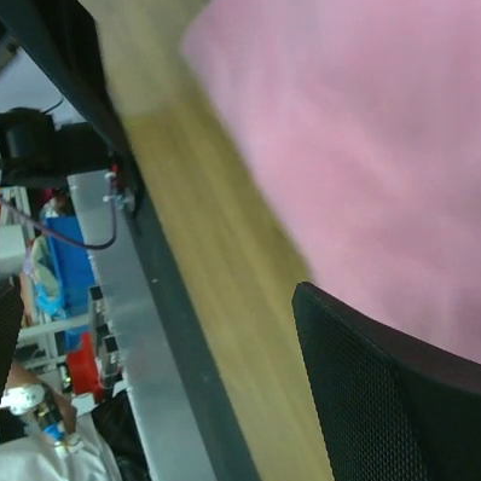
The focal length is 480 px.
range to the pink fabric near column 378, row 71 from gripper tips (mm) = 112
